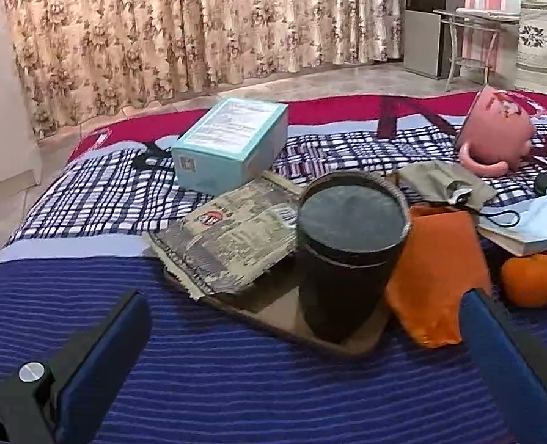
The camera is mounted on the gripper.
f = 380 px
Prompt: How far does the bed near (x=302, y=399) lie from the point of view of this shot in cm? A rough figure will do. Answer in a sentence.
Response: The camera is 18cm from the bed near (x=302, y=399).

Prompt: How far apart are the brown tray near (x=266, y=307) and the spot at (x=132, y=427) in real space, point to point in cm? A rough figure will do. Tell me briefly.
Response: Just about 11cm.

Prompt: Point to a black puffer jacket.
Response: I can't find the black puffer jacket in this picture.

